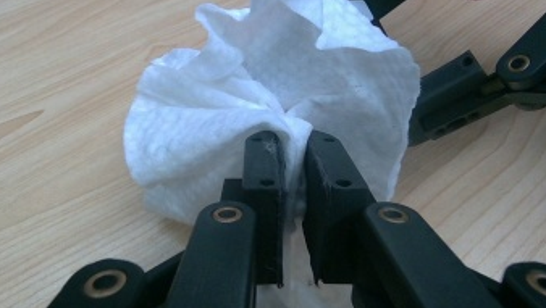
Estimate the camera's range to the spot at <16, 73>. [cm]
roughly 19.7 cm
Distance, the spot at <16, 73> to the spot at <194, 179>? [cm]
roughly 16.7 cm
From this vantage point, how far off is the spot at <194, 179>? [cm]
roughly 10.5 cm
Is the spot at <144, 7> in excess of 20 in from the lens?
no
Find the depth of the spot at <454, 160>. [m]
roughly 0.170 m
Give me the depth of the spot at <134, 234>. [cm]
roughly 14.5 cm
